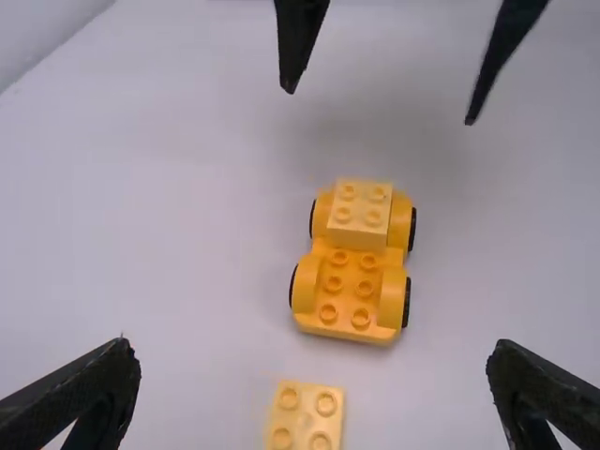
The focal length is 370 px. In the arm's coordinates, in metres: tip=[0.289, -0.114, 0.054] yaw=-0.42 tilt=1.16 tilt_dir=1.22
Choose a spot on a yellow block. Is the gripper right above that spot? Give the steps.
Yellow block: at (307, 412)
Going straight down, the gripper lands at: (339, 424)
Gap right in the image ≈ -0.013 m
Gap up in the image ≈ 0.005 m
Image right, in the arm's axes = (cos(yaw), sin(yaw)) = (cos(-0.42), sin(-0.42)) = (0.913, -0.408)
Image up, in the arm's axes = (-sin(yaw), cos(yaw)) = (0.408, 0.913)
Move = gap right × image right + gap up × image up = -0.013 × (0.913, -0.408) + 0.005 × (0.408, 0.913) = (-0.010, 0.010) m
Goal = tip + move = (0.289, -0.114) + (-0.010, 0.010) = (0.279, -0.104) m
Length of the move = √((-0.010)² + 0.010²) = 0.014 m
Lined up (within 0.02 m)? 0.014 < 0.02, so yes
